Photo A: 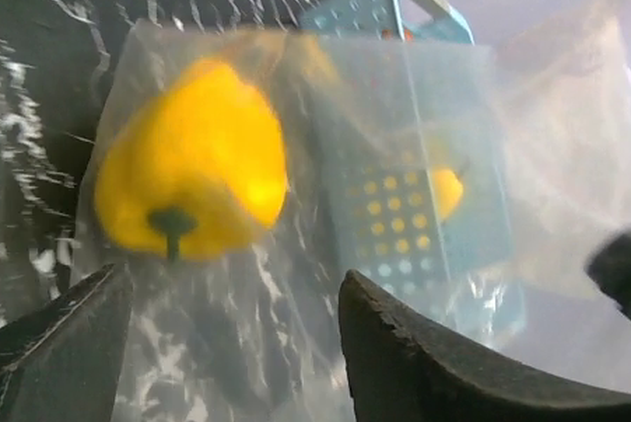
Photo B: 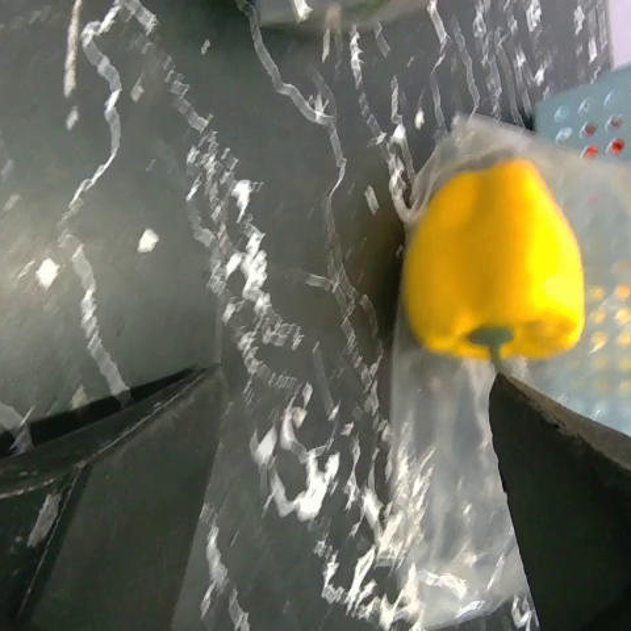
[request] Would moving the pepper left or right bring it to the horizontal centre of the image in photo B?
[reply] Left
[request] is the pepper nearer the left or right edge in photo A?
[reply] Left
